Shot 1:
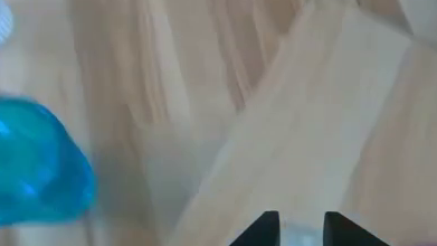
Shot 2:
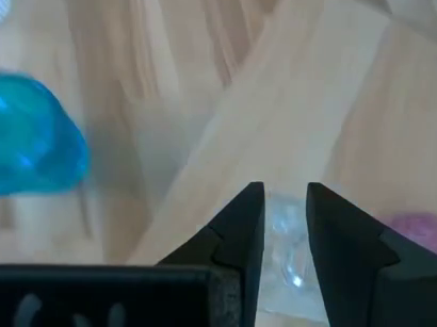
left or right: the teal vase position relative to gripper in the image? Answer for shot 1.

left

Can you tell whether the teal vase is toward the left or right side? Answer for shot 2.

left

